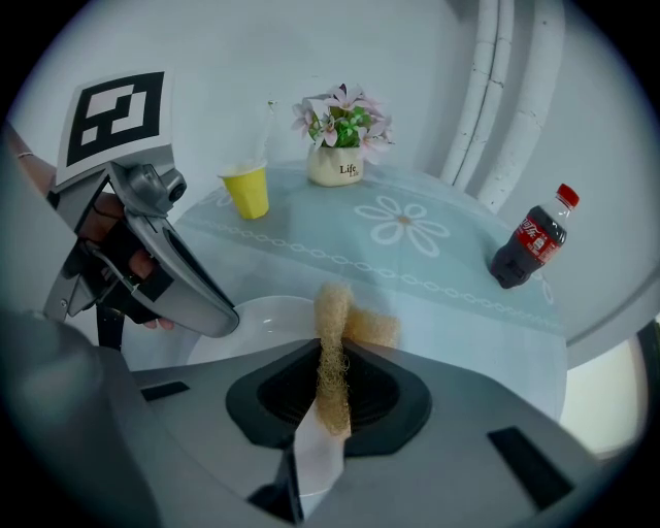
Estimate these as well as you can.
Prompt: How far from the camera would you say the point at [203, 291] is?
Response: 8.2 centimeters

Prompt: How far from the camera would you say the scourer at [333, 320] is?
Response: 10.6 centimeters

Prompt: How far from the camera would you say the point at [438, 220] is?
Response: 24.7 centimeters

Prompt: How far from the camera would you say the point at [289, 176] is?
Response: 33.8 centimeters

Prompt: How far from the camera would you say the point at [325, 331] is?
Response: 10.2 centimeters

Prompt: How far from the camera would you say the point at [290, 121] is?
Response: 44.6 centimeters

